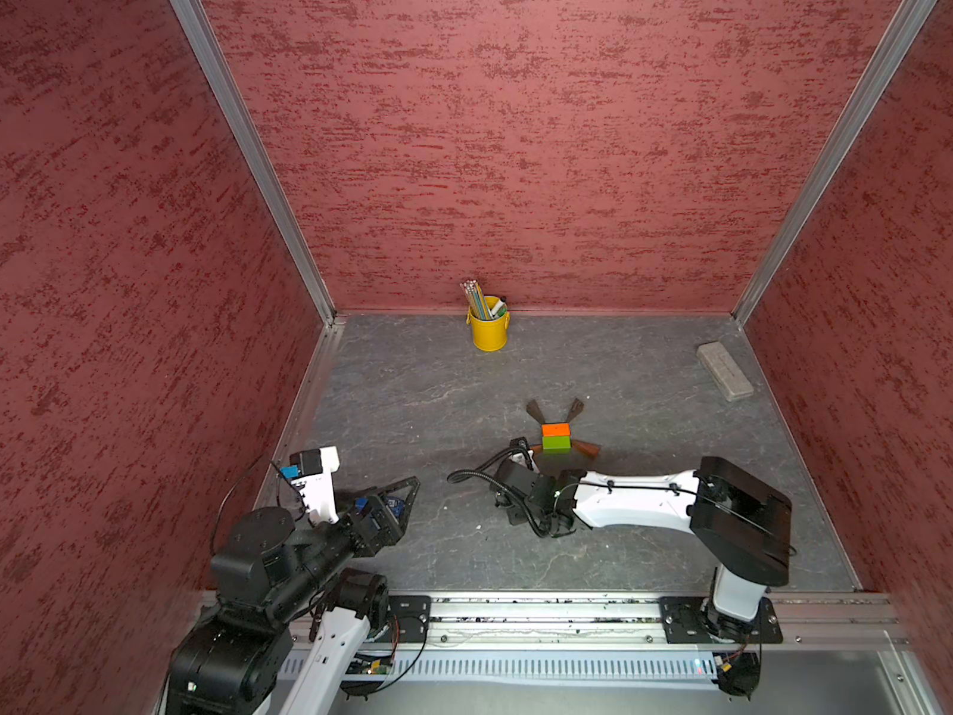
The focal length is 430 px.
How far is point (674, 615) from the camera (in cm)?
74.1
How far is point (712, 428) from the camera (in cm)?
101.0
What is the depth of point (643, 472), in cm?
94.0
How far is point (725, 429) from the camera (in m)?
1.008
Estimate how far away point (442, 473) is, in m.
0.935
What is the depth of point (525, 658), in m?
0.722
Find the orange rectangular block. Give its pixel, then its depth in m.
(548, 429), 0.972 m
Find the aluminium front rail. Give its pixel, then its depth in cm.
(457, 621), 76.5 cm
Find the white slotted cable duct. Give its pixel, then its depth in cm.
(694, 664), 72.0 cm
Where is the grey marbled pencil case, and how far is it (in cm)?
(719, 364), 108.6 cm
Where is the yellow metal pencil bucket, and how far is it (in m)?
(489, 335), 1.119 m
